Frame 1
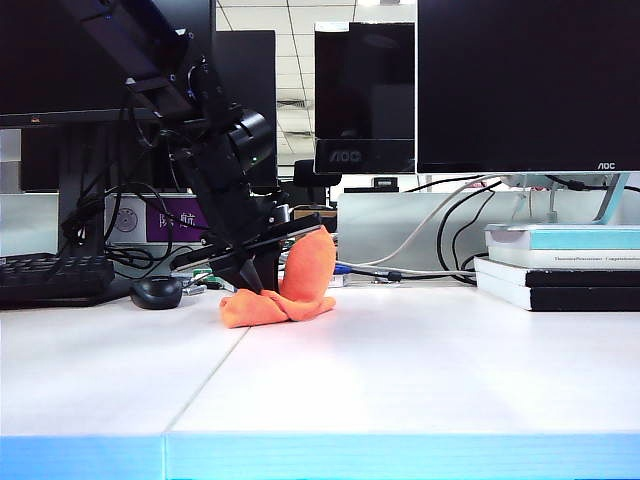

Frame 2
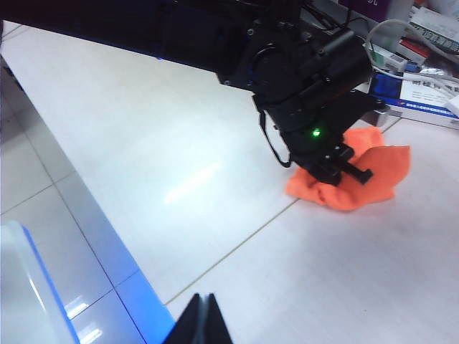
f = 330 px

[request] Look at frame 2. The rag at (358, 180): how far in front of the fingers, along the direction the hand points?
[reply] 27.4 centimetres
